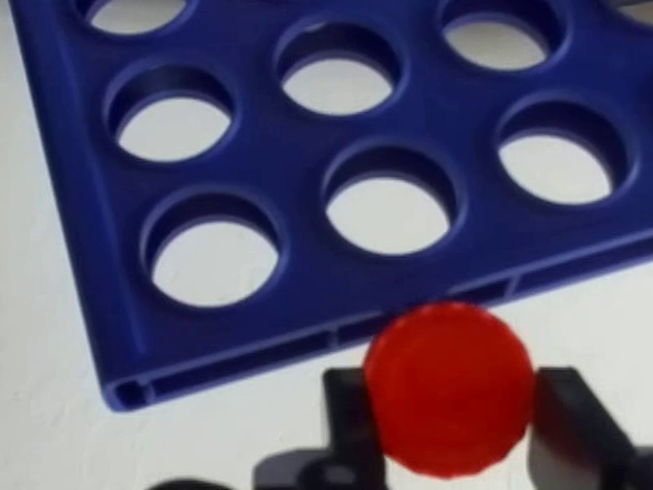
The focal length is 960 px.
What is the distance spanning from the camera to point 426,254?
6.81 inches

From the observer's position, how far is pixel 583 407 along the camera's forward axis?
148 millimetres

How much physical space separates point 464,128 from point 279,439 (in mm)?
200

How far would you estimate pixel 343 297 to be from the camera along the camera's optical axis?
168mm

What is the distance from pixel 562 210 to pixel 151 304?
0.077 meters

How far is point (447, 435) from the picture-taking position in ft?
0.518

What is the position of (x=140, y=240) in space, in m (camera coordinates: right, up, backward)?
(-0.034, 0.001, -0.170)

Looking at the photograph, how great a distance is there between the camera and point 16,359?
32.7cm

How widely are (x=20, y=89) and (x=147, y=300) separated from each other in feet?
0.803

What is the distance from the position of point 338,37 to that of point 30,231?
7.62 inches

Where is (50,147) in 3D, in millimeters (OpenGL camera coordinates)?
(-52, 18, -179)

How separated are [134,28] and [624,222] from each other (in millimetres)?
106

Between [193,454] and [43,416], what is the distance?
0.055 metres

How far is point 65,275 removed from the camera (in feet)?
1.148

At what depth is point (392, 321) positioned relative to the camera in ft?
0.538

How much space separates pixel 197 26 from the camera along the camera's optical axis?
0.636ft

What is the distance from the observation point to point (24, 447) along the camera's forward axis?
1.024 ft

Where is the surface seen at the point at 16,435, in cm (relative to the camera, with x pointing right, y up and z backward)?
(-10.4, -6.4, -31.3)
